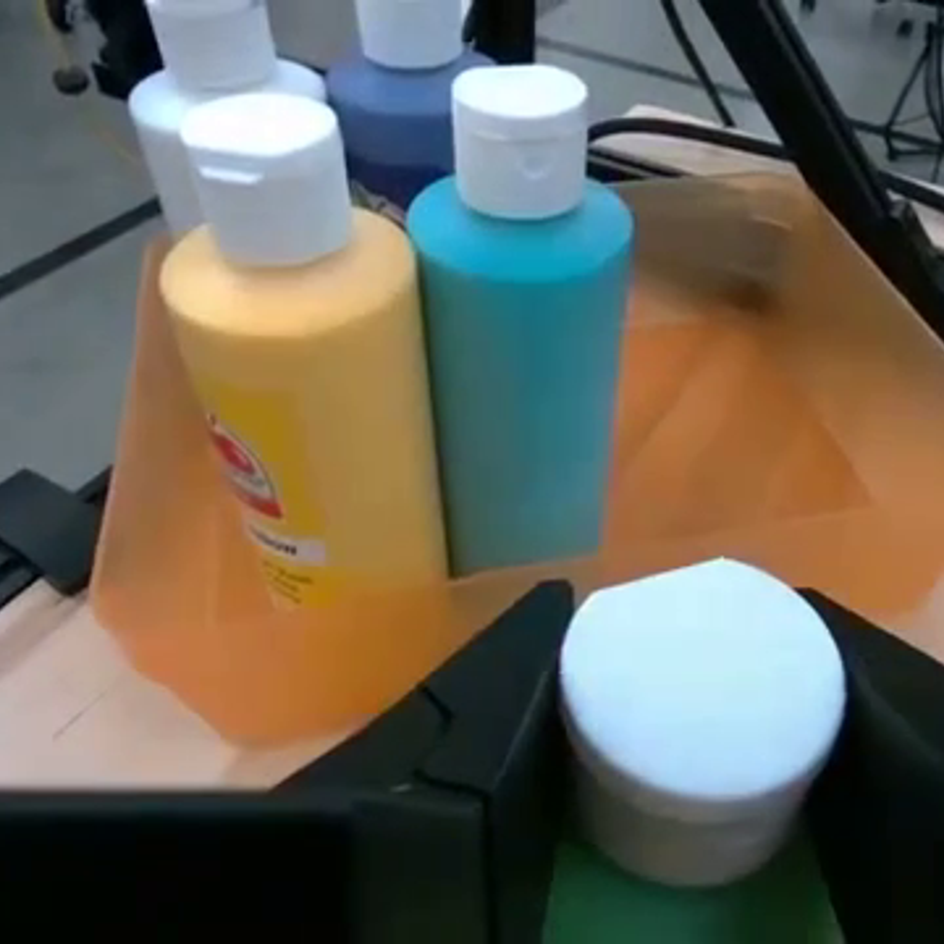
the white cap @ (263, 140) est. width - 1.0 inches
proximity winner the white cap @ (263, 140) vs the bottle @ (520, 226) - The white cap
